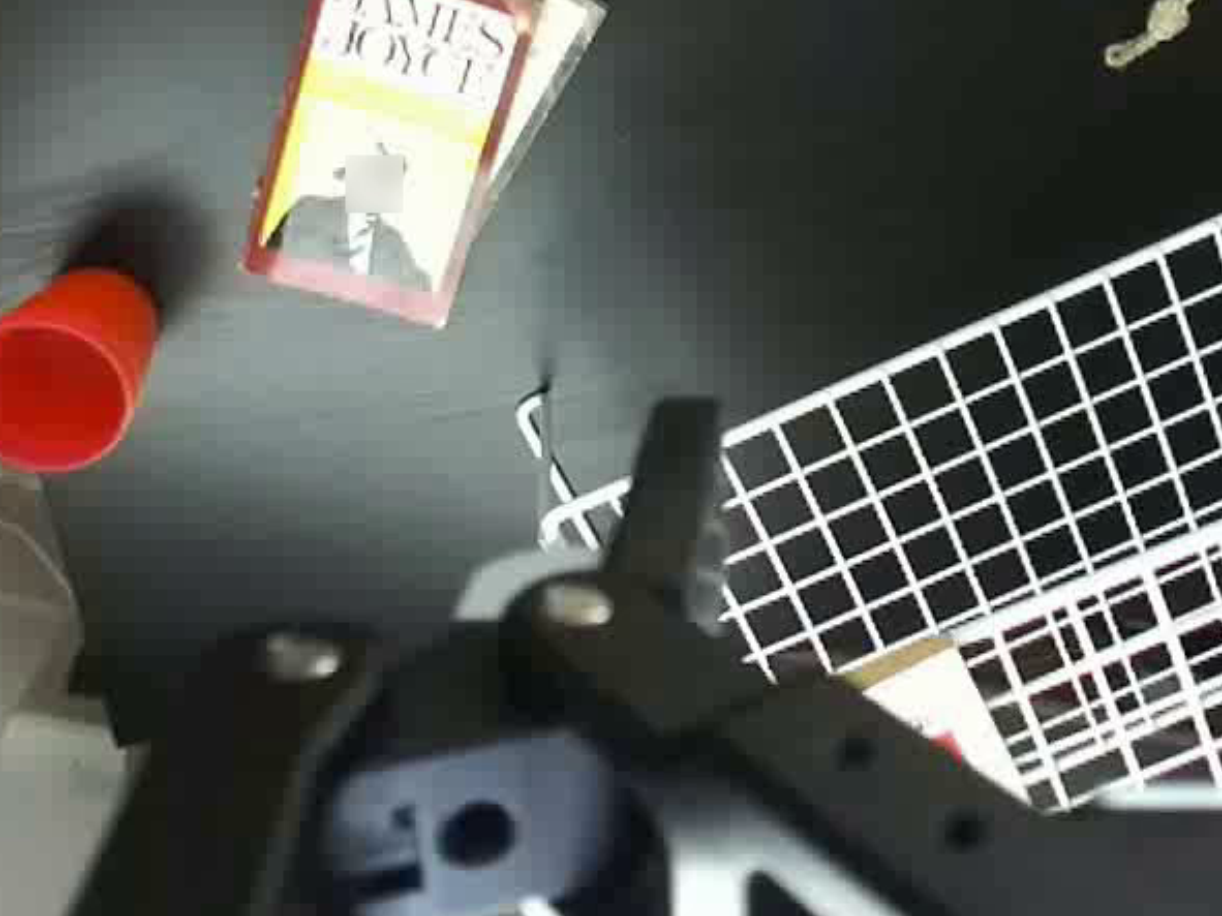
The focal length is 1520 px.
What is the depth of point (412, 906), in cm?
11.3
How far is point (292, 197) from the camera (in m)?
0.768
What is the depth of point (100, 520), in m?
0.851
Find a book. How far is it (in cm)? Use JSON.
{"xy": [410, 56], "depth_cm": 74.9}
